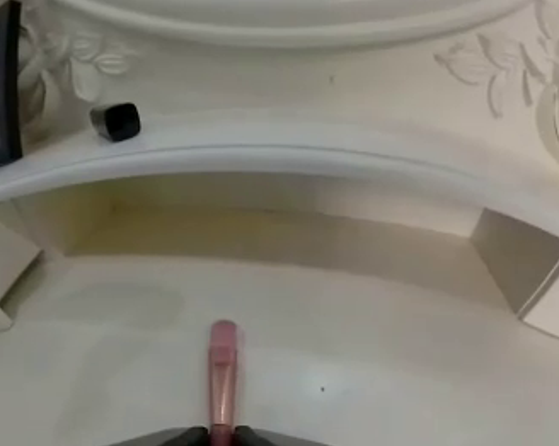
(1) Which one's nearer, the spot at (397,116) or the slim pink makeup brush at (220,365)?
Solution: The slim pink makeup brush at (220,365).
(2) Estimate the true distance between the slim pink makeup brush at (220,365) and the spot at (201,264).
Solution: I'd say 9 cm.
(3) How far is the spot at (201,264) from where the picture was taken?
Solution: About 18 cm.
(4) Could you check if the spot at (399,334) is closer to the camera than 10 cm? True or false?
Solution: false
